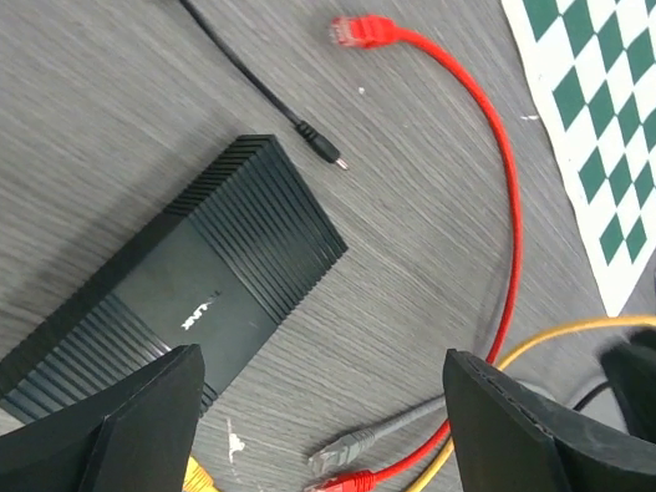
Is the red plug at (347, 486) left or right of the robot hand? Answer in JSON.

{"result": "right"}

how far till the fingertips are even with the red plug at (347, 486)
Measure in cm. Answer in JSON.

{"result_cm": 2.7}

